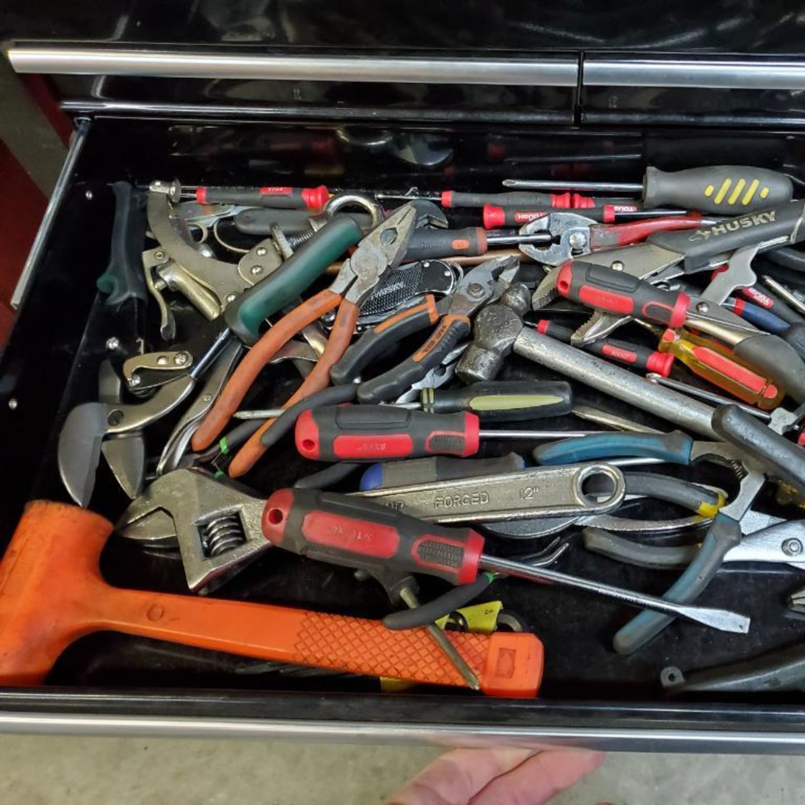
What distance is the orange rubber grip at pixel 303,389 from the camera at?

~78.0cm

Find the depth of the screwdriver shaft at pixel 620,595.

~71.2cm

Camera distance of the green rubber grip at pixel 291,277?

~79.4cm

